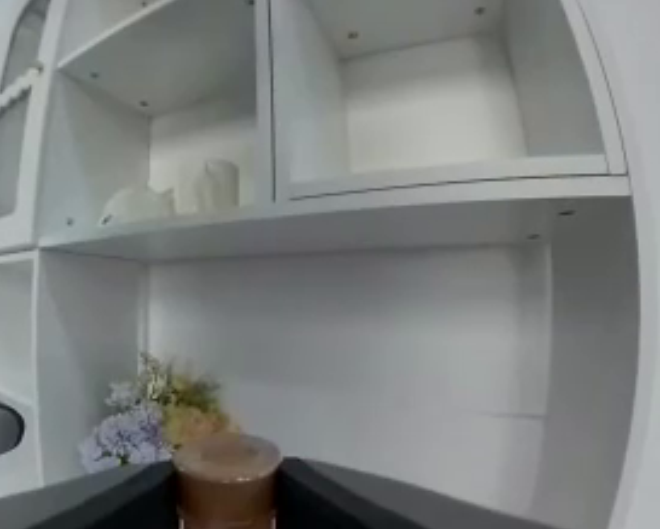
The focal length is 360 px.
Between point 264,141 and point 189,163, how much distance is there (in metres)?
0.372

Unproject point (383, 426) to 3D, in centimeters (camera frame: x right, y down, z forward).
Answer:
(8.6, 23.8, 52.3)

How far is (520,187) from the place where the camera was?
11.18 inches

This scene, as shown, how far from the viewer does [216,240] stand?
0.456m

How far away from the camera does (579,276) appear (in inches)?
15.06

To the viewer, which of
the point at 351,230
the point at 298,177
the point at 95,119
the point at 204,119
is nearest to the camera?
the point at 298,177

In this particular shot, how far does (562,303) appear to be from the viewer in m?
0.442

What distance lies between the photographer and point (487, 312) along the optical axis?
0.509 metres

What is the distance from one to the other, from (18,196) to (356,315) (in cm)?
57.2

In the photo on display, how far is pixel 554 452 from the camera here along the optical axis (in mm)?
410

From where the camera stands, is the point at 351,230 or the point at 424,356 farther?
the point at 424,356

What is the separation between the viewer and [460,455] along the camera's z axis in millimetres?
489

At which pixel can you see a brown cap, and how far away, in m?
(228, 484), 0.086 m

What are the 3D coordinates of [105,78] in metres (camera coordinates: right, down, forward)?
(-0.370, -0.334, 0.516)

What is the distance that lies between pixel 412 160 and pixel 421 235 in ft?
0.459

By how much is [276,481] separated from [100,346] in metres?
0.587

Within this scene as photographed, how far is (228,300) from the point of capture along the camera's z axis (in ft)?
2.014

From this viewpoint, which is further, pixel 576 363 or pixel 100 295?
pixel 100 295
